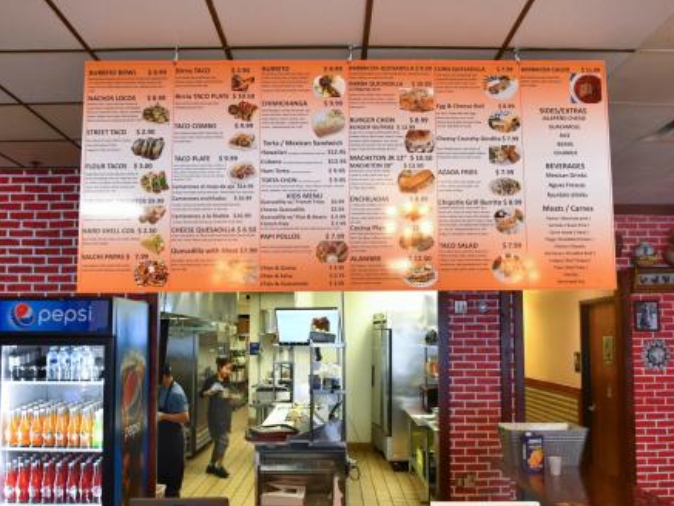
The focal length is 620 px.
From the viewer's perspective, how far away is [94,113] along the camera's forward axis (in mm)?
3023

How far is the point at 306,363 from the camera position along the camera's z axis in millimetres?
9374

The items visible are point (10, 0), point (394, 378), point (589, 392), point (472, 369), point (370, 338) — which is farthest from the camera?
point (370, 338)

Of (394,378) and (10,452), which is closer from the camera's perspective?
(10,452)

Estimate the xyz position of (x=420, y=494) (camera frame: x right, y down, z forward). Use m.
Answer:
(1.02, 3.00, 7.46)

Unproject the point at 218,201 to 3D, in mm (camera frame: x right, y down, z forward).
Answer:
(-563, -232, 2950)

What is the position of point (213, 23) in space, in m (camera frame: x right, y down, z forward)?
(-0.56, -1.01, 2.86)

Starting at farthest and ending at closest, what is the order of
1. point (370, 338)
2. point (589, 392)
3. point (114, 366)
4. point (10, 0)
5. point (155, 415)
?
point (370, 338), point (589, 392), point (155, 415), point (114, 366), point (10, 0)

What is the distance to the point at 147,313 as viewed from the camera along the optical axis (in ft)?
15.4

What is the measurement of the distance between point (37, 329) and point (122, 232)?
1449mm

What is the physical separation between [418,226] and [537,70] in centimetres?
96

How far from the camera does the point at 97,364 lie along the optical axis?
162 inches

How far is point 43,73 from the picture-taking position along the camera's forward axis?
3.36 meters

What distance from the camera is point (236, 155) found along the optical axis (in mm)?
2970

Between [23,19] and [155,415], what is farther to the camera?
[155,415]

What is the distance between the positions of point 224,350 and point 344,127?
349 inches

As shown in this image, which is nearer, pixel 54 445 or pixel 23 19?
pixel 23 19

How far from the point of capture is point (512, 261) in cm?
293

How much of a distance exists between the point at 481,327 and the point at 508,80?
3477 mm

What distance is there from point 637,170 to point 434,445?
3829 millimetres

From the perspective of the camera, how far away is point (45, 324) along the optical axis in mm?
3914

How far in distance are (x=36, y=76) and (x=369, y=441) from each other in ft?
28.8

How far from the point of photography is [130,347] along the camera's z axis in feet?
14.0
